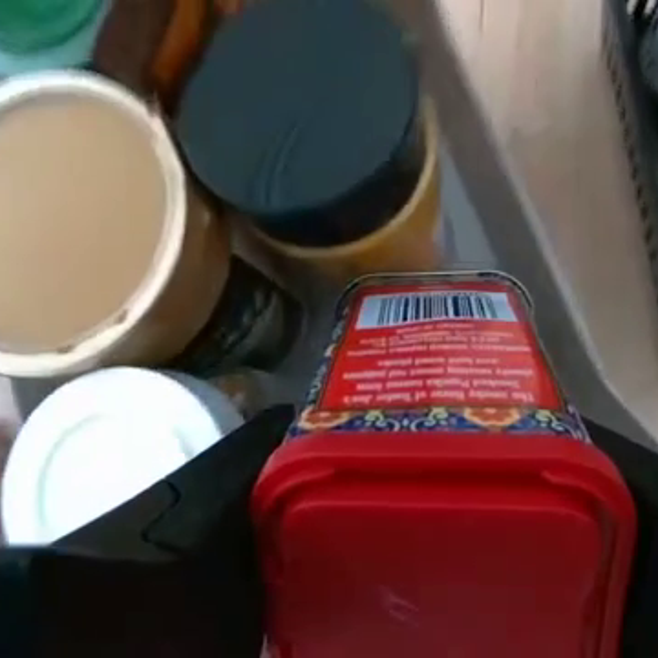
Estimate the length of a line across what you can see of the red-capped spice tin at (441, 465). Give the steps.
True size ≈ 4.0 cm
Edges: (267, 465), (611, 465)
Apparent size = 611 − 267 = 344 px
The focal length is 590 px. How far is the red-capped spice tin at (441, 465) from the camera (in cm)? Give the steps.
Distance = focal length × true size ÷ apparent size = 590 × 4.0 ÷ 344 = 6.9 cm
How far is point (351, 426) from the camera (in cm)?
7.6
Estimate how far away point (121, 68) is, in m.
0.109
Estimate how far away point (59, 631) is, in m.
0.039
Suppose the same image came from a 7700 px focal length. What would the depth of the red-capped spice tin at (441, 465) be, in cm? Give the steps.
Distance = focal length × true size ÷ apparent size = 7700 × 4.0 ÷ 344 = 89.5 cm
